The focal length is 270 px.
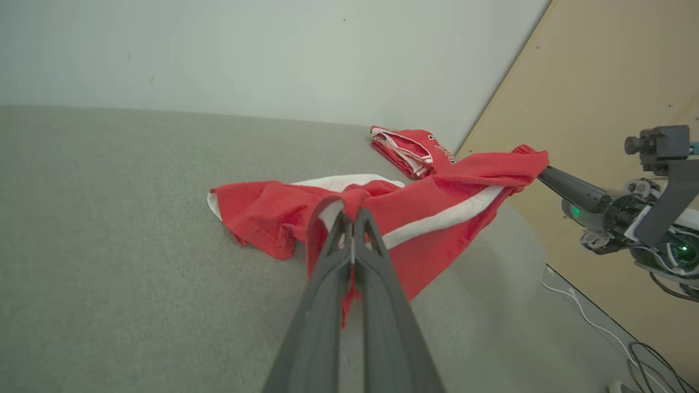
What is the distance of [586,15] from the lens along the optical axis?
87.7 centimetres

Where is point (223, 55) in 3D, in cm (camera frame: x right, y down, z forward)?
(-25.4, -30.0, 50.5)

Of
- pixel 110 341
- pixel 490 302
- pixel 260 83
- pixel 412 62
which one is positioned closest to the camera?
pixel 110 341

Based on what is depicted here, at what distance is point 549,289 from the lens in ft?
3.326

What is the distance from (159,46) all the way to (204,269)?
454mm

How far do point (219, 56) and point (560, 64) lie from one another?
3.822ft

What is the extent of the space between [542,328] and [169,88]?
1.207 metres

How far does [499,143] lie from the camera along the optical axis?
1138 millimetres

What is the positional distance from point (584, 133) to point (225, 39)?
1.184 m

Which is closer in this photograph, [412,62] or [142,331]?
[142,331]

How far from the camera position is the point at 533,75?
3.323 feet

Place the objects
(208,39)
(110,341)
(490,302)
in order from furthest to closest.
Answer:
(208,39) → (490,302) → (110,341)

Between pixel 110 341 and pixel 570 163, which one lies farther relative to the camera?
pixel 570 163

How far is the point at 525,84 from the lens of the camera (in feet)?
3.408

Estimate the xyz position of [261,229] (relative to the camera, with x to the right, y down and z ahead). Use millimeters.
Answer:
(-86, 21, 250)

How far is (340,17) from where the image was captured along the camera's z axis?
58.8 centimetres

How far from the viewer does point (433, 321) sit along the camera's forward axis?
0.933 ft

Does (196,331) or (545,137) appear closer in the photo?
(196,331)

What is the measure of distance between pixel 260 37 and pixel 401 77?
0.442 metres

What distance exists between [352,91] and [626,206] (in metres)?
0.643

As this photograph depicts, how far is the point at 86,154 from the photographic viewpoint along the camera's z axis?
0.257 meters

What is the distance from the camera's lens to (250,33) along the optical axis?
508mm

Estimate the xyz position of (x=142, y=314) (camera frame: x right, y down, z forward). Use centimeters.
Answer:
(-14.8, 7.6, 17.7)
